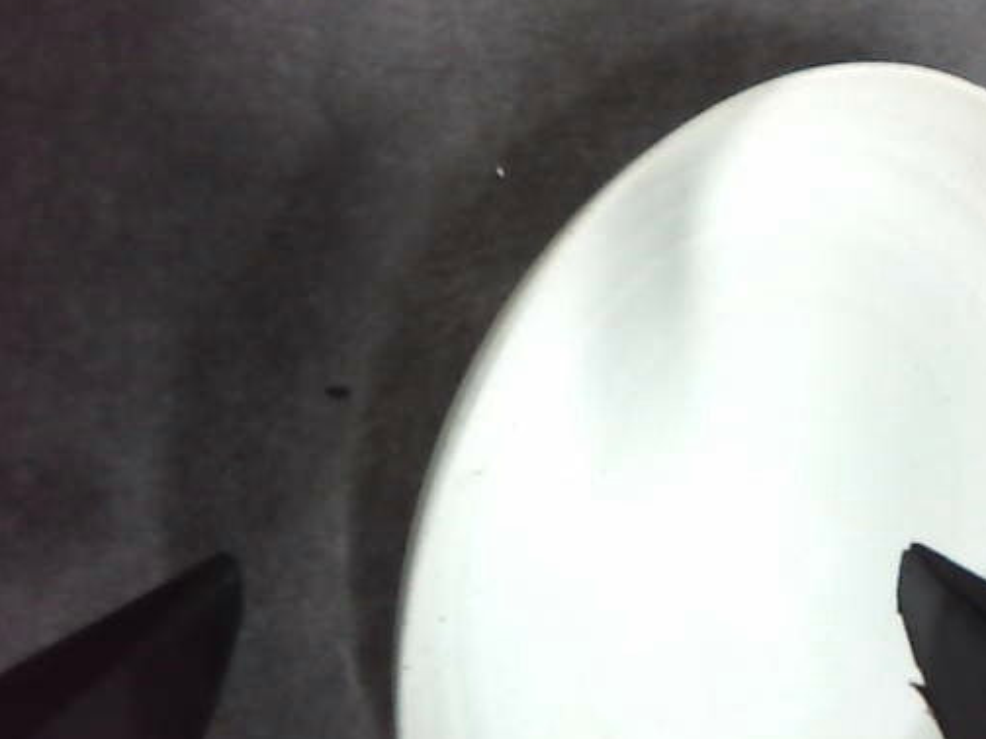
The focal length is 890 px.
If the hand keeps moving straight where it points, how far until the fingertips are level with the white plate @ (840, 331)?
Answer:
That'd be 3.4 inches.
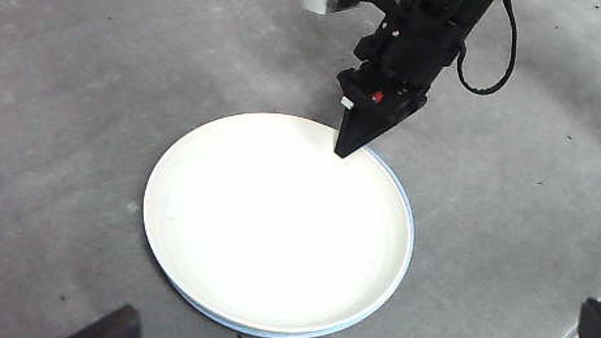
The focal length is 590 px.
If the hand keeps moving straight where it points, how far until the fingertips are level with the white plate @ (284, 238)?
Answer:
That'd be 12.4 inches.
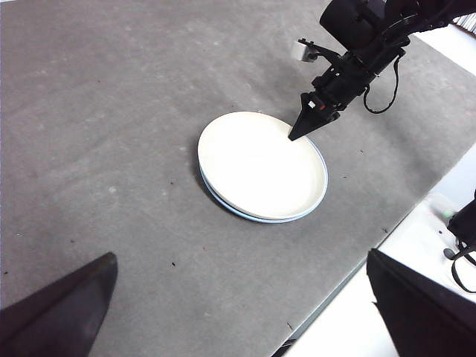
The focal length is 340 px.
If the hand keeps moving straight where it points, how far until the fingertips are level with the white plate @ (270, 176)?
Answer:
That'd be 15.2 inches.
